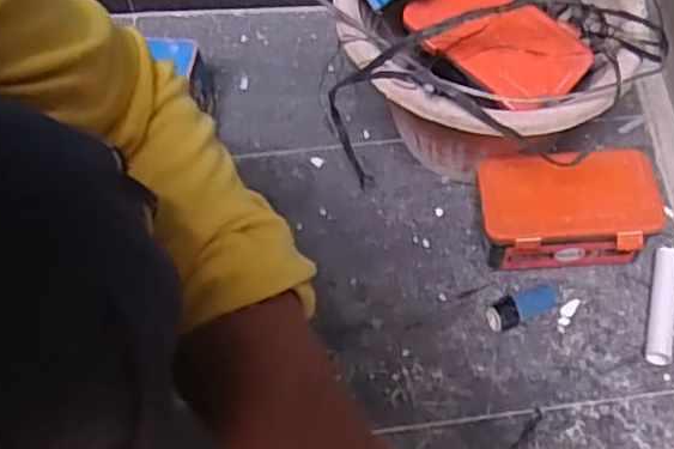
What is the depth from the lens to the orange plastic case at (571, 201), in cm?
64.1
